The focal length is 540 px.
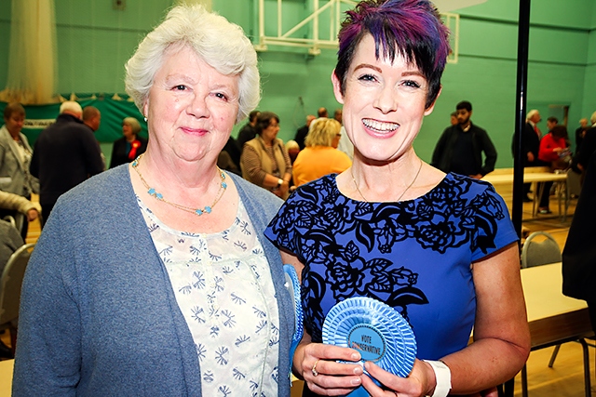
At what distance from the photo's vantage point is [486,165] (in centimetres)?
709

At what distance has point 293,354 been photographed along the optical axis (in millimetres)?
1480

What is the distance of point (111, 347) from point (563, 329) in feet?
7.62

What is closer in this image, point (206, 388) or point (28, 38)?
point (206, 388)

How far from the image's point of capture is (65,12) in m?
8.66

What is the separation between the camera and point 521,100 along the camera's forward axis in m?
1.88

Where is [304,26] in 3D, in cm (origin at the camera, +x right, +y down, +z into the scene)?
(12, -347, 1098)

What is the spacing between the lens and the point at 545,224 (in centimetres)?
877

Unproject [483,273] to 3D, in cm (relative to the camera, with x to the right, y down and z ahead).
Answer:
(45, 18, 132)

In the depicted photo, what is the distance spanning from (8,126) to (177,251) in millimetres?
4609

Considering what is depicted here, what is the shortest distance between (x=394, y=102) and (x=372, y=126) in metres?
0.08

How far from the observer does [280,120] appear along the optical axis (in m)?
11.1

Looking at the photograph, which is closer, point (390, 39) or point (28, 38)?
point (390, 39)

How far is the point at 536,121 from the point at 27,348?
10.2 m

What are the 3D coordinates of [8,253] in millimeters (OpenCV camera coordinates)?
(-1633, 310, 3076)

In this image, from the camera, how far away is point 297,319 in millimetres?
1459

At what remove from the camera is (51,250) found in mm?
1303

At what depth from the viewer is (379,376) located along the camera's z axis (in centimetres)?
117

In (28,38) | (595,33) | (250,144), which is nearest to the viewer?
(250,144)

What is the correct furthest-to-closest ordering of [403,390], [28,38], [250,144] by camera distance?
[28,38], [250,144], [403,390]

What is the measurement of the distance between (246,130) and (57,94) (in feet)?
11.6

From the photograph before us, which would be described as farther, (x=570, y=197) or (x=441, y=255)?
(x=570, y=197)

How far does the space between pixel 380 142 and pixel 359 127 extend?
0.07 metres
